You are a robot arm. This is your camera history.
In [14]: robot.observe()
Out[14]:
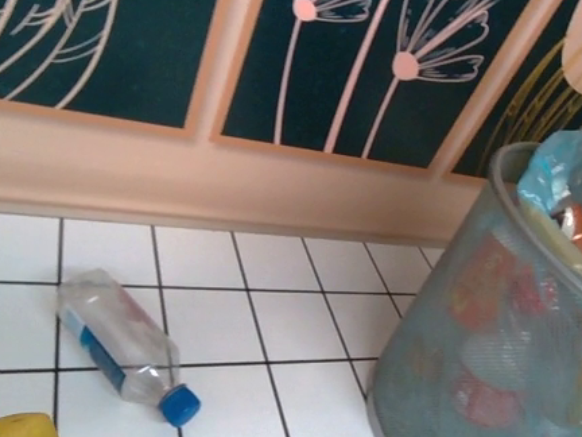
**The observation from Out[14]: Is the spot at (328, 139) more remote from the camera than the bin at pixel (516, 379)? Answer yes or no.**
yes

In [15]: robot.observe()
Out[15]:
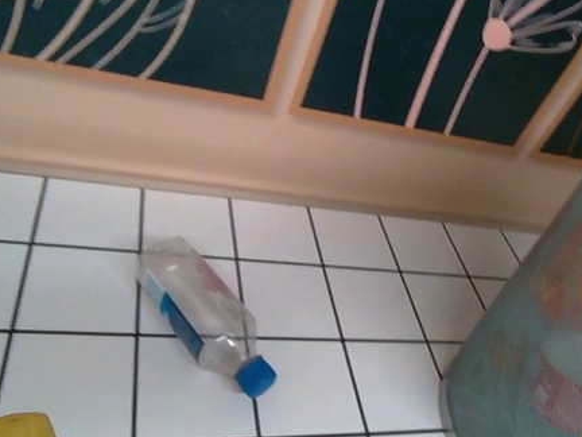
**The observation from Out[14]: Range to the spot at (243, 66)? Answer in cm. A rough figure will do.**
roughly 59 cm

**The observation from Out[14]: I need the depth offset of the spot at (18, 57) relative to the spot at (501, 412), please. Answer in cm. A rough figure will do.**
roughly 12 cm

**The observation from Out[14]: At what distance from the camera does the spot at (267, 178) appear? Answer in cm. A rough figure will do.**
roughly 70 cm

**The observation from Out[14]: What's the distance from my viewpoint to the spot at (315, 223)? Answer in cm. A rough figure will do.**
roughly 77 cm

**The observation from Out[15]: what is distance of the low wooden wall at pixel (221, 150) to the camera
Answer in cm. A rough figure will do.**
roughly 65 cm

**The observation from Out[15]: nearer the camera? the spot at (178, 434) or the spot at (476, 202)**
the spot at (178, 434)

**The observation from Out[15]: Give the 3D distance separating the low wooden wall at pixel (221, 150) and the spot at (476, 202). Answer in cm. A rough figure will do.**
roughly 38 cm

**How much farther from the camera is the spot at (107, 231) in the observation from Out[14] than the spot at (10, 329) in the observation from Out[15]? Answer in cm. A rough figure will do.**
17 cm

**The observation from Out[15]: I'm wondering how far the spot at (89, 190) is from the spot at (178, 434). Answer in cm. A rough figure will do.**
roughly 29 cm

